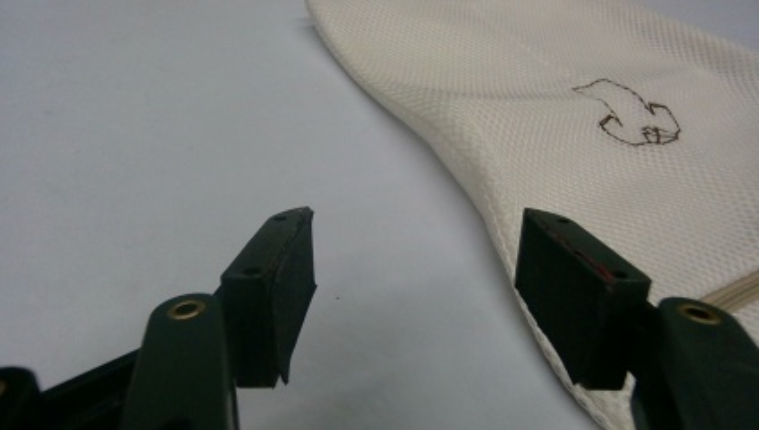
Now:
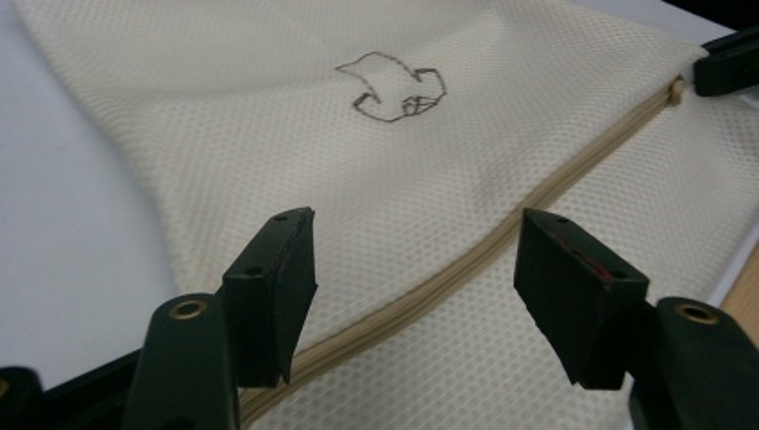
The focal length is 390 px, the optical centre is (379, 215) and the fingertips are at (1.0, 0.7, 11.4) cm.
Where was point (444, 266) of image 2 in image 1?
[728, 282]
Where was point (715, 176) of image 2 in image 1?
out of view
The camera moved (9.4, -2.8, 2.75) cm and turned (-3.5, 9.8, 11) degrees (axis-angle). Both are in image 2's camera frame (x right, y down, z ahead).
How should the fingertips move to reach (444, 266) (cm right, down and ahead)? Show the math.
Match in image 1: (728, 282)
Lens distortion: small
Without the rotation = (728, 282) rotated by (3.5, -9.8, -11) degrees = (625, 198)
Parallax in x = 625 - 444 = 181 px
Pixels from centre = 625 - 379 = 246 px
Depth = (focal length · move right - pixels from centre · move ahead) / parallax = (390 · 9.4 - 246 · 2.75) / 181 = (3666 - 676.5) / 181 = 2989.5 / 181 = 16.5 cm
Right of the camera = (x - centre x) · depth / focal length = (444 - 379) · 16.5 / 390 = 2.8 cm
Down from the camera = (y - centre y) · depth / focal length = (266 - 215) · 16.5 / 390 = 2.2 cm
Offset = (right, down, depth) - fingertips = (2.8, 2.2, 16.5) - (1.0, 0.7, 11.4) = (1.8, 1.5, 5.1) cm
Is that point where the fingertips would close? no
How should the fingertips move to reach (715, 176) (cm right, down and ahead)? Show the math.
Match in image 1: out of view, so can't triangulate
Depth ≈ 21.6 cm
Right of the camera ≈ 18.8 cm
Down from the camera ≈ -2.2 cm
Offset = (right, down, depth) - fingertips = (18.8, -2.2, 21.6) - (1.0, 0.7, 11.4) = (17.8, -2.9, 10.2) cm
Is that point where the fingertips would close? no
